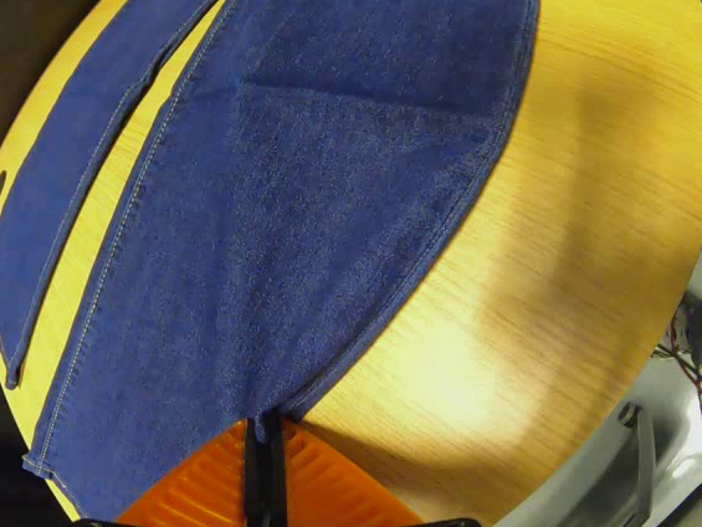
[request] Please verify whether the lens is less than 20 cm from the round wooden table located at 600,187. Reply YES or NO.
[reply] YES
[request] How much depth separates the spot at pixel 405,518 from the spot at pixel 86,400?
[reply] approximately 10 cm
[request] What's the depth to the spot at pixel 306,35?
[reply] approximately 16 cm
